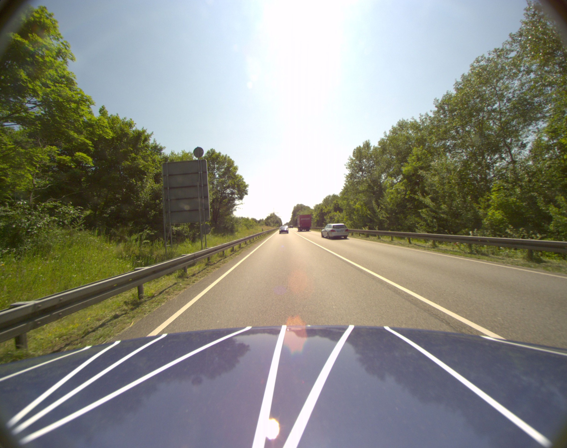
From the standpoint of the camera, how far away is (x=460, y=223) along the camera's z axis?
11.9m

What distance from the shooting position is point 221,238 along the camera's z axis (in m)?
20.6

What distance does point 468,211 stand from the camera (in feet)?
42.0

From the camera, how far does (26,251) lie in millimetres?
6088

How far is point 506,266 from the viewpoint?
252 inches

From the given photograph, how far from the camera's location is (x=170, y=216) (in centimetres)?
1095

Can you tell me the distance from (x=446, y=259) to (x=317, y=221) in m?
51.5

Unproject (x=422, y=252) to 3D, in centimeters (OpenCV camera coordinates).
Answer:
(705, 133, 1017)

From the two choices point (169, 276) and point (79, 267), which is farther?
point (79, 267)

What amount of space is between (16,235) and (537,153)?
827 inches

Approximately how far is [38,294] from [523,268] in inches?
512

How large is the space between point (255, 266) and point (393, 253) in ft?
23.1

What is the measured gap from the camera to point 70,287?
5.30 metres

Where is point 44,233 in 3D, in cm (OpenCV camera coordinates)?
(-835, 27, 692)

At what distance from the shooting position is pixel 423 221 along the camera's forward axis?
1527cm

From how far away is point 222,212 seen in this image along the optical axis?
28551 mm

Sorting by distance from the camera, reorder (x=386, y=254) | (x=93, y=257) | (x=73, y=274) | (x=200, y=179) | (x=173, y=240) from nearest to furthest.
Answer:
1. (x=73, y=274)
2. (x=93, y=257)
3. (x=386, y=254)
4. (x=200, y=179)
5. (x=173, y=240)

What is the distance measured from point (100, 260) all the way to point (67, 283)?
88.7 inches

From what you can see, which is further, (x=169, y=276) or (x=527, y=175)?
(x=527, y=175)

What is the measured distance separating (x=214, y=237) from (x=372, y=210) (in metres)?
17.5

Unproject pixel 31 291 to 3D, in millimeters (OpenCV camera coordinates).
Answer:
(-6082, 1562, 4787)

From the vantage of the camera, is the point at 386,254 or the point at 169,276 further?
the point at 386,254

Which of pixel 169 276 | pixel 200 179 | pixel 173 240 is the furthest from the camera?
pixel 173 240
